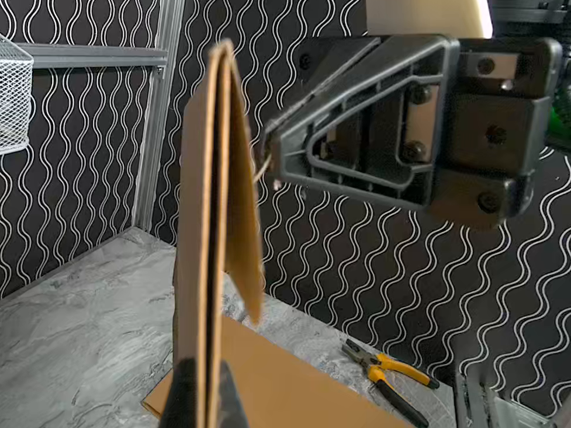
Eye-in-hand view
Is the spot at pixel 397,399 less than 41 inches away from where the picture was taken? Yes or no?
yes
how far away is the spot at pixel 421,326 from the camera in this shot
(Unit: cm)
roughly 83.5 centimetres
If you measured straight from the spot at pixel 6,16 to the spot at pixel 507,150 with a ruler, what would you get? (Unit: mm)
roughly 622 millimetres
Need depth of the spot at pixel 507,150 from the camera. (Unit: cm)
roughly 16.6 centimetres
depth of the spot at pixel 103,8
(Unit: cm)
roughly 63.9 centimetres
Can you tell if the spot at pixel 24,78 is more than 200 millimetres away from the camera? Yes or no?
yes
